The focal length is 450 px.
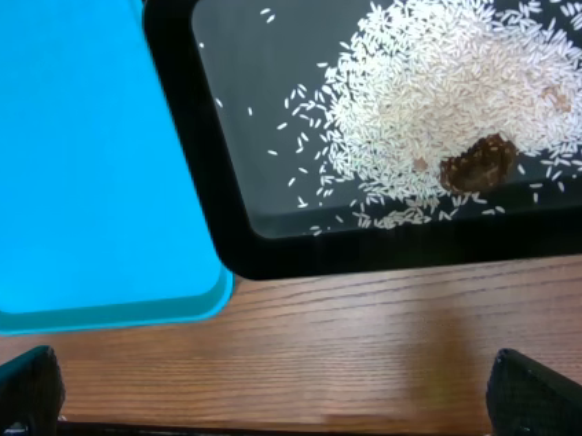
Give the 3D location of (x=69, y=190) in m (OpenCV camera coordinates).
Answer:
(-0.176, -0.022, 0.346)

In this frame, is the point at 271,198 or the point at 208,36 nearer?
the point at 208,36

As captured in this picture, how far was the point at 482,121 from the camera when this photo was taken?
9.79 inches

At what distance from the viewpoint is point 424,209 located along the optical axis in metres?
0.287

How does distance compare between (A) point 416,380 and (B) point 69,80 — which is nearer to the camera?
(B) point 69,80

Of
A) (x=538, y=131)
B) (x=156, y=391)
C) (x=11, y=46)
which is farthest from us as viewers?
(x=156, y=391)

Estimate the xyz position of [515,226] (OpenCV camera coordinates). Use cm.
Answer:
(13.5, 0.5, 27.5)

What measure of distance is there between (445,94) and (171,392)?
351 millimetres

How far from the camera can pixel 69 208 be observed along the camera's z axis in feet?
1.159

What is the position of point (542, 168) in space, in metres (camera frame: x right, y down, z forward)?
(0.144, -0.028, 0.260)

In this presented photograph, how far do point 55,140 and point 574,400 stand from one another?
352mm

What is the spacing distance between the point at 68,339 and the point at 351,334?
10.85 inches

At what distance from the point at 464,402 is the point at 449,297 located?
0.309ft

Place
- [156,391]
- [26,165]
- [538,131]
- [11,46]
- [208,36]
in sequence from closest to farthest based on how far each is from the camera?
[538,131] < [208,36] < [11,46] < [26,165] < [156,391]

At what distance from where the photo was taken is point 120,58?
29.1 centimetres

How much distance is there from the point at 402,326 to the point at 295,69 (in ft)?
0.641

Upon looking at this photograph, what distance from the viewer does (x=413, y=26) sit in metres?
0.244

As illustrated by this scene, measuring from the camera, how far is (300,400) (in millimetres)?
384

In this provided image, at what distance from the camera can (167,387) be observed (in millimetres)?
419

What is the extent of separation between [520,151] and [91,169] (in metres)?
0.292

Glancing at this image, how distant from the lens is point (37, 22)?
29.3 centimetres

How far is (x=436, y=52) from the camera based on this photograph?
0.243 meters

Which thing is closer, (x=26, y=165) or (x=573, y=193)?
(x=573, y=193)
